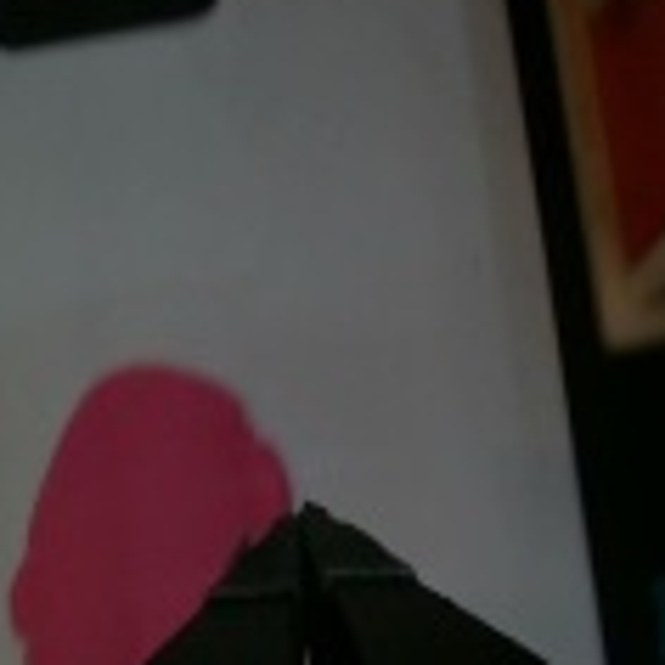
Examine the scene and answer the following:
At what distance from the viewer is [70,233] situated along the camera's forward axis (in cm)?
28.2

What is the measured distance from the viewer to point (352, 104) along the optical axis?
30.0 centimetres

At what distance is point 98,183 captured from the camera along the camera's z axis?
287 mm

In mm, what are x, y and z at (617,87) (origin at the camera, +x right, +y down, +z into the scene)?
(86, -55, 284)

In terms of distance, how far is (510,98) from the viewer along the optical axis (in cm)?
30.6

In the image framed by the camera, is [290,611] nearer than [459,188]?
Yes

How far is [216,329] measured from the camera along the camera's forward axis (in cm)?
28.0

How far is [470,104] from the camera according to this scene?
0.304 m

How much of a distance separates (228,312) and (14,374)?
0.069m

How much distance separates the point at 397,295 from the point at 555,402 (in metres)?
0.056

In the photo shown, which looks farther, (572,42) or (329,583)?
(572,42)

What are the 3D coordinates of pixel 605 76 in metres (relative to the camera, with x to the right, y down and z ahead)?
(0.084, -0.059, 0.291)

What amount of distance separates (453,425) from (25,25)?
6.80 inches

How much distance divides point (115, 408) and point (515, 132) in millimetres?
147

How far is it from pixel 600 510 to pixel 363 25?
0.141 m

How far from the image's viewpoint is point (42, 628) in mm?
255

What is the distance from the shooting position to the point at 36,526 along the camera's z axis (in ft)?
0.857

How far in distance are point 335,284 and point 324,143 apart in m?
0.036

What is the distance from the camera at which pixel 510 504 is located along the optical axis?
0.277m

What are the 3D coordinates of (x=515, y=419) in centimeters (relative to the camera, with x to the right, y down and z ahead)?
(5.7, 2.1, 28.3)

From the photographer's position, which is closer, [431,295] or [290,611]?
[290,611]
